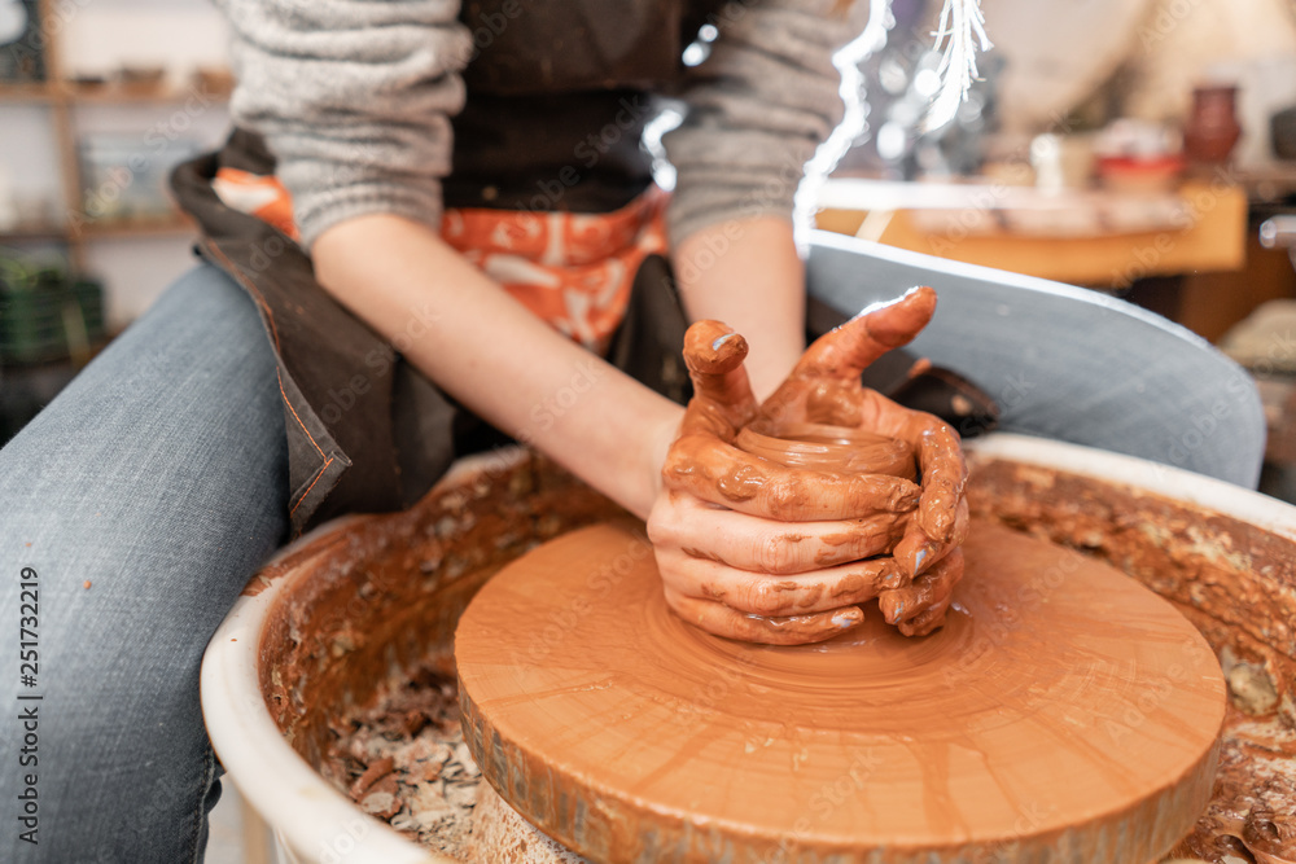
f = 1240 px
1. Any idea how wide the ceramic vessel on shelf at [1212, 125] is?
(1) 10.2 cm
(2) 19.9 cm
1
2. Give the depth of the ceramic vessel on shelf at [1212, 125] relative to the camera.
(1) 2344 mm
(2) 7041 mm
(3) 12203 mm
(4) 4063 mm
1
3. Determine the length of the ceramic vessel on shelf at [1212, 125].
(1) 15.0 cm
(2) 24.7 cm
1
